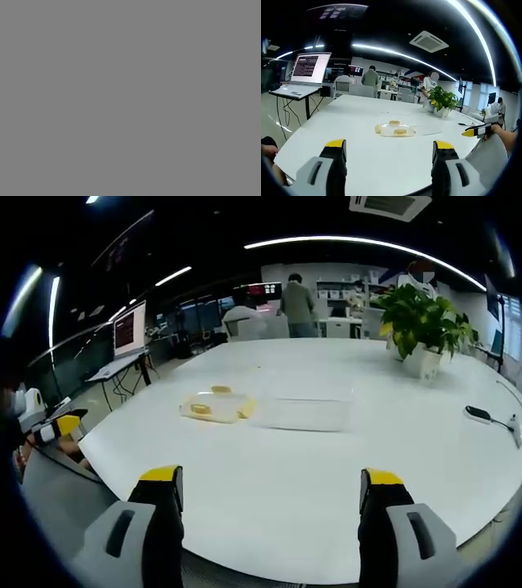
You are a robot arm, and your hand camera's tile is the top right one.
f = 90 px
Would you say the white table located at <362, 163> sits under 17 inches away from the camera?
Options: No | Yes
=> Yes
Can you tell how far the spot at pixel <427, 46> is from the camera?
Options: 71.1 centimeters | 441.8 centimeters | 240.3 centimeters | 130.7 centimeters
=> 240.3 centimeters
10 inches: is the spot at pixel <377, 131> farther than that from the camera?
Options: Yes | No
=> Yes
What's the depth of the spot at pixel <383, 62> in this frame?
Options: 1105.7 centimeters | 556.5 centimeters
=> 556.5 centimeters
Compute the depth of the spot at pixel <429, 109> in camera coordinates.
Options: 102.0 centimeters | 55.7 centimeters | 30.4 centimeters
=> 102.0 centimeters
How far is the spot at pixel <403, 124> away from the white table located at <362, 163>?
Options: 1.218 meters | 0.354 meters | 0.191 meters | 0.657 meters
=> 0.354 meters
